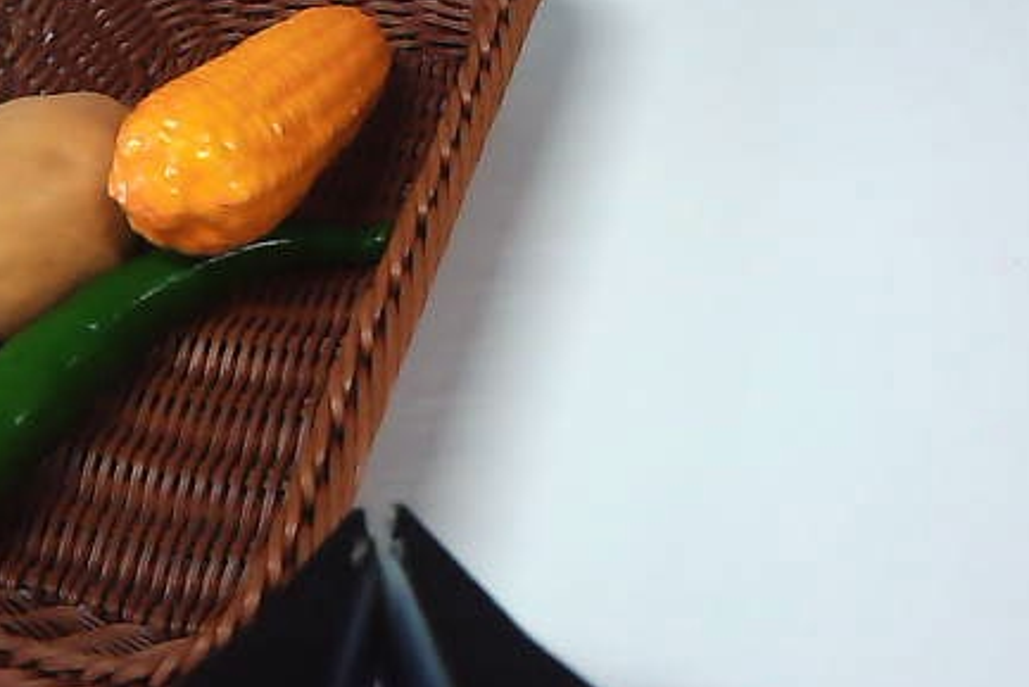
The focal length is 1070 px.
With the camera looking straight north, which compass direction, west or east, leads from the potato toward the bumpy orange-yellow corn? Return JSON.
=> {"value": "east"}
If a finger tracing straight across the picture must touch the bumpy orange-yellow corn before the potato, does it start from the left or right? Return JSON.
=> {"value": "right"}
